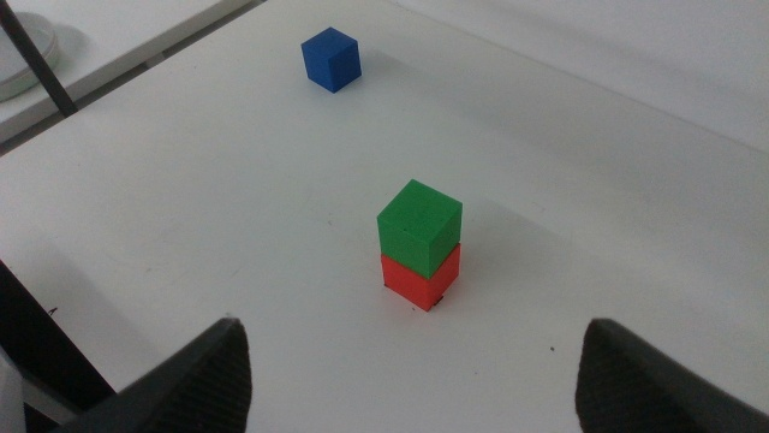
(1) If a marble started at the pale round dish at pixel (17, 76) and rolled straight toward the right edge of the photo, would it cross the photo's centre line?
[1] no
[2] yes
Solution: 2
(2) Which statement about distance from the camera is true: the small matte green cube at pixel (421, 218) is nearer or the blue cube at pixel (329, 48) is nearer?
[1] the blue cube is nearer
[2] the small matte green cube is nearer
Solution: 2
